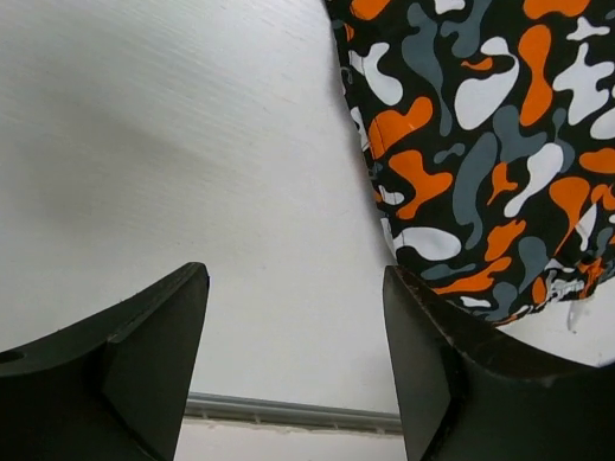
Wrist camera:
**Let me know whether the spot at x=512, y=267 is farther from the camera than 200 mm. (yes/no)**
Yes

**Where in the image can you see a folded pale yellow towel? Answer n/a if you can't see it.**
n/a

**Give me the range from the camera to the spot at x=511, y=460. Report lengths in mm. A rough figure will do. Number only.**
61

**Do you have the shorts in sight? (yes/no)**
Yes

